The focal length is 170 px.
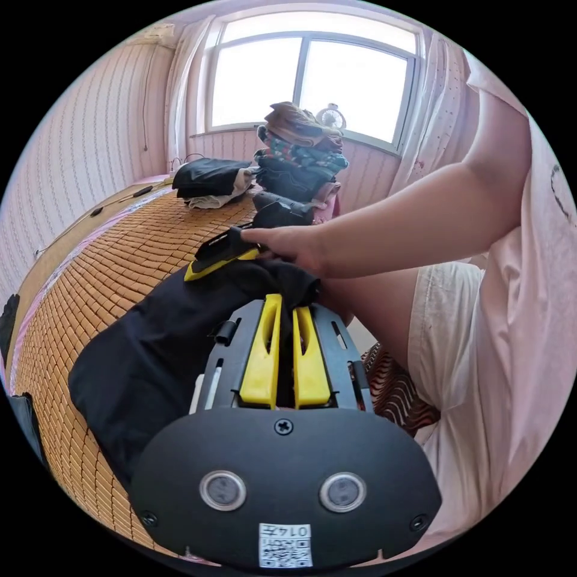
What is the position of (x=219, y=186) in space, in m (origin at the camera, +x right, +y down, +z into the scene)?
(-0.280, -0.431, 0.556)

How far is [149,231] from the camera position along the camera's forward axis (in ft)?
1.63

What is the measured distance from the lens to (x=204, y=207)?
2.059 feet

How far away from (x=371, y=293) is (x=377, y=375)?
0.20m

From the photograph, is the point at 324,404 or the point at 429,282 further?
the point at 429,282

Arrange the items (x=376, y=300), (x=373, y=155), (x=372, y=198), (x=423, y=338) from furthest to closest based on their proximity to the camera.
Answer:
(x=372, y=198)
(x=373, y=155)
(x=376, y=300)
(x=423, y=338)

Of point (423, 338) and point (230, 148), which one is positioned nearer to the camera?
point (423, 338)

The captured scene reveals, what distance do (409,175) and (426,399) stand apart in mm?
1777

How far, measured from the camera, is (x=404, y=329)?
270 mm

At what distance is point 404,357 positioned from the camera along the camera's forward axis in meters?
0.28

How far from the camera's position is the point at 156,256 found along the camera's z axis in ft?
1.33

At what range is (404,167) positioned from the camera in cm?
109.2

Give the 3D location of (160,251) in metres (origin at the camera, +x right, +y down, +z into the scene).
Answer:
(-0.400, -0.134, 0.422)

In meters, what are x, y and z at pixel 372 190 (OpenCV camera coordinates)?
(0.878, -1.109, 1.482)

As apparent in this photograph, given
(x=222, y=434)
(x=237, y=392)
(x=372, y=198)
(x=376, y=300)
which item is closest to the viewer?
(x=222, y=434)

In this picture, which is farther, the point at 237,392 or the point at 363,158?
the point at 363,158

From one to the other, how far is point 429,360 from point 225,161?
104.1 cm

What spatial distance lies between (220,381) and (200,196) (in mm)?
756

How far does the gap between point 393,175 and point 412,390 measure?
6.342ft

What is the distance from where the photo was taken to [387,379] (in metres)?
0.30

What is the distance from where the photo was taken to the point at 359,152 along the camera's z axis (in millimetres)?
1274

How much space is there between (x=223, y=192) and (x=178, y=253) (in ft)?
1.14

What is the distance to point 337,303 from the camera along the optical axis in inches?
18.10
